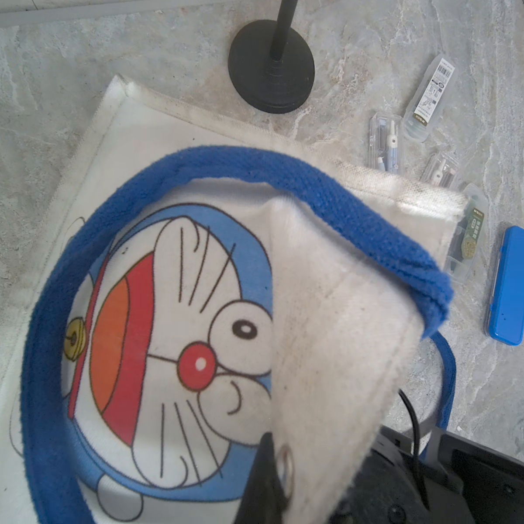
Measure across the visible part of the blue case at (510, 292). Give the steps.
Actual size ≈ 16.0 cm
Edges: (503, 342), (521, 227)
Size in pixels = √((521 - 503)² + (342 - 227)²) = 116 px
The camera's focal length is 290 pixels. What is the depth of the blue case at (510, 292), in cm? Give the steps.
Depth = focal length · actual size / size in pixels = 290 · 16.0 / 116 = 40.0 cm
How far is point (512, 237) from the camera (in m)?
0.42
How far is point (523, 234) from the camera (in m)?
0.43
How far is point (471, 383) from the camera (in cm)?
39.6
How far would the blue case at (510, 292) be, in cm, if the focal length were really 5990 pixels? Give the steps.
Depth = focal length · actual size / size in pixels = 5990 · 16.0 / 116 = 826.2 cm
